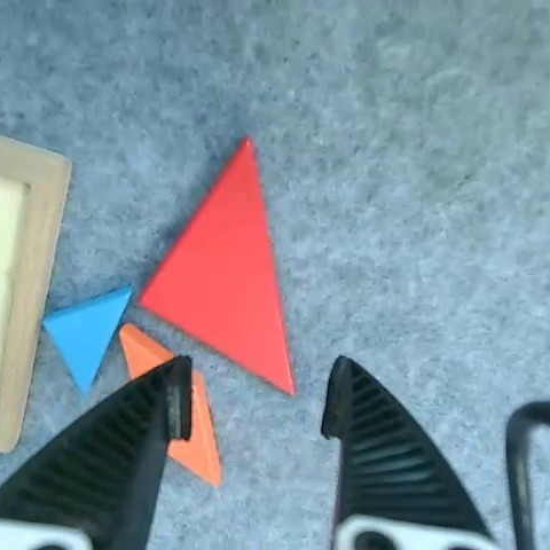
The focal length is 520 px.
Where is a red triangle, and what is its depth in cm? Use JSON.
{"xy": [213, 287], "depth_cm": 17.3}
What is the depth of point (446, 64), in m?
0.154
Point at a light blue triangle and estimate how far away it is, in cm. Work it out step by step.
Location: (80, 329)
Edges: (49, 315), (109, 341)
Size in pixels = √((109 - 49)² + (341 - 315)²) = 65 px
Real size ≈ 2.3 cm
Distance = focal length × real size / size in pixels = 520 × 2.3 / 65 = 18.4 cm
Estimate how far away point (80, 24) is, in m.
0.153
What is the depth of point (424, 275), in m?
0.179
